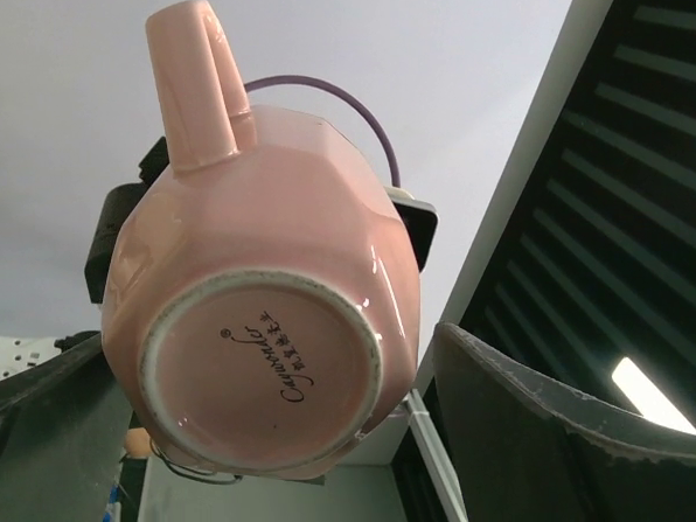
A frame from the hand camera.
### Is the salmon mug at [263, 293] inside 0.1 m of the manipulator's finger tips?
yes

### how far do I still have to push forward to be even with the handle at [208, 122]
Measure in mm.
12 mm

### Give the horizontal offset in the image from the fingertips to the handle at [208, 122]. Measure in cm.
1.5 cm left

